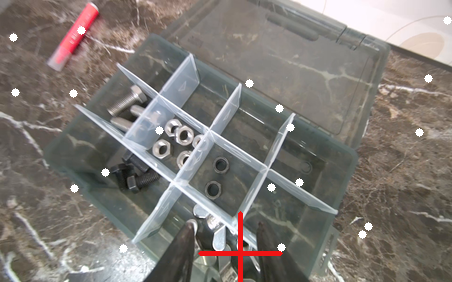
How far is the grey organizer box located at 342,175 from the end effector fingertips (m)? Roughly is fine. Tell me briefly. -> roughly 0.15m
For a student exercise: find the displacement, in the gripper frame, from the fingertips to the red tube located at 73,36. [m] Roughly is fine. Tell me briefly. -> Roughly 0.26m left, 0.11m up and 0.26m forward.
